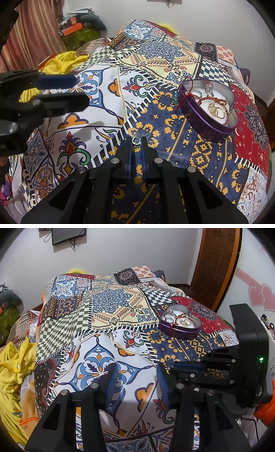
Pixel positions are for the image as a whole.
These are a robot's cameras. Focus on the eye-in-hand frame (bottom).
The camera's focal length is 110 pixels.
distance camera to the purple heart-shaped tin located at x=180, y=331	8.3 inches
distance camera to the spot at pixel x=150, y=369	6.3 inches
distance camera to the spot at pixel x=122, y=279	23.9 inches
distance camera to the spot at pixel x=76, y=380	4.8 inches
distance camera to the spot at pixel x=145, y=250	42.4 inches
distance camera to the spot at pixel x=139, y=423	4.0 inches
